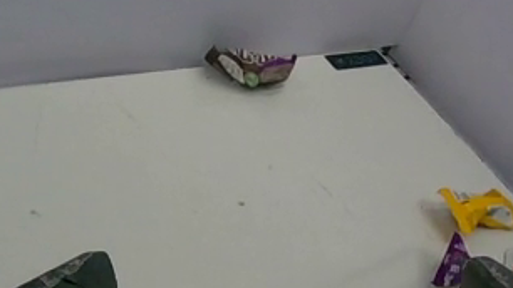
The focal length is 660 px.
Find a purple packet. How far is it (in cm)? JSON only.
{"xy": [448, 273], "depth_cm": 71.0}
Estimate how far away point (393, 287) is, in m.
0.699
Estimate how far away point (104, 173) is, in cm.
66.1
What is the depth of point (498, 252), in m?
0.800
